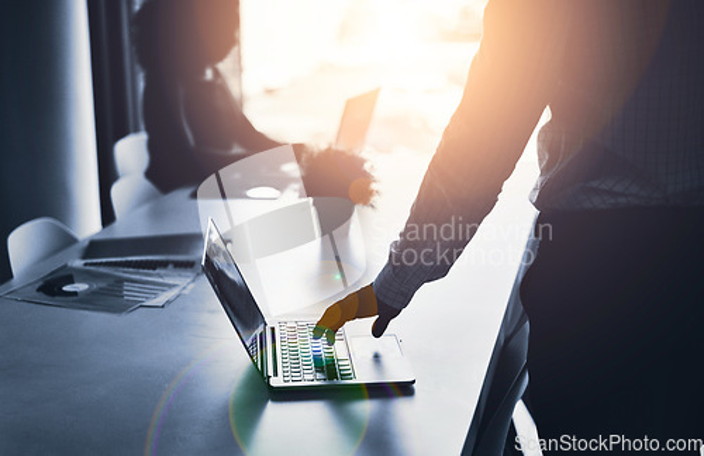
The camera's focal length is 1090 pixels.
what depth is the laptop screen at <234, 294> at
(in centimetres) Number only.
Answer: 162.9
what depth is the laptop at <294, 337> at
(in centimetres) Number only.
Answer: 169.3
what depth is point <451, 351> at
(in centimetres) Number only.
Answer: 172.4
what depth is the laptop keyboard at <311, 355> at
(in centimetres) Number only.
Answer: 163.6
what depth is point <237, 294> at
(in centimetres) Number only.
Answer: 163.7
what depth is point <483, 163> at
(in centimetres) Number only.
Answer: 146.8
